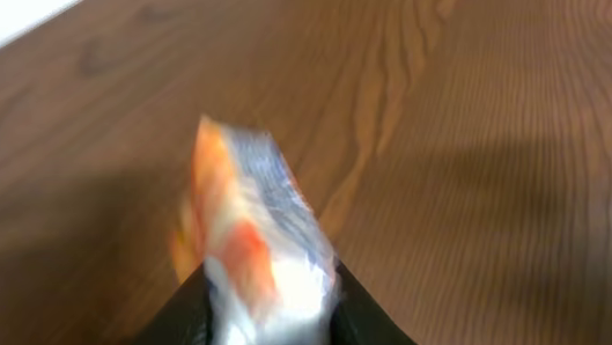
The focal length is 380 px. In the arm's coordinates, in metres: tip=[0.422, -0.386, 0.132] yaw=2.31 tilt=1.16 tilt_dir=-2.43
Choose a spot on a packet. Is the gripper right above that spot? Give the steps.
Packet: at (284, 305)
Where the gripper would land: (264, 277)
Offset right in the image ~ 0.003 m
Offset up in the image ~ -0.012 m
Image right, in the arm's axes = (cos(yaw), sin(yaw)) = (cos(2.31), sin(2.31)) = (-0.674, 0.739)
Image up, in the arm's axes = (-sin(yaw), cos(yaw)) = (-0.739, -0.674)
Move = offset right * image right + offset up * image up = 0.003 * (-0.674, 0.739) + (-0.012) * (-0.739, -0.674) = (0.007, 0.010) m
Target = tip + move = (0.422, -0.386) + (0.007, 0.010) = (0.429, -0.376) m
Distance to move = sqrt(0.007**2 + 0.010**2) = 0.012 m
Lined up (within 0.02 m)? 0.012 < 0.02, so yes
